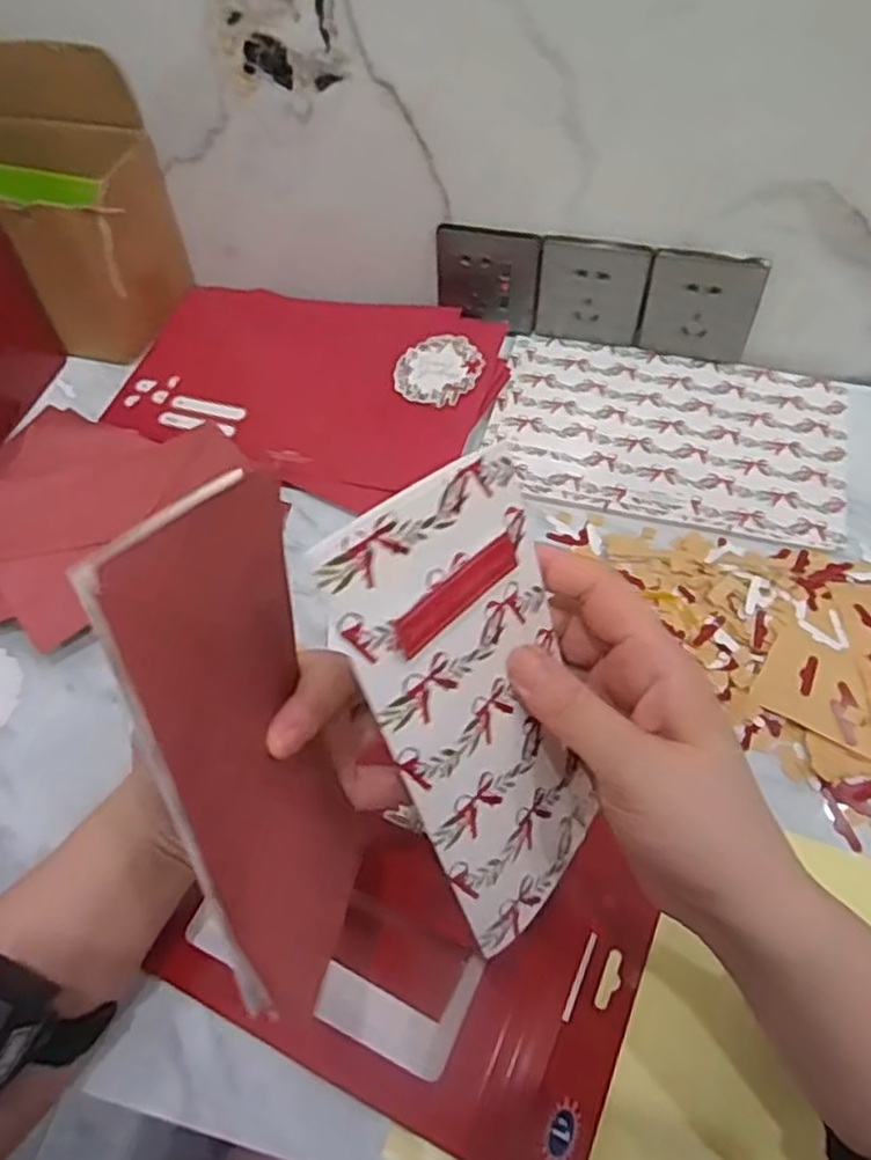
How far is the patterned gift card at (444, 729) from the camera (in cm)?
28.2
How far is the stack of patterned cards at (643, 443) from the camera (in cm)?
60.5
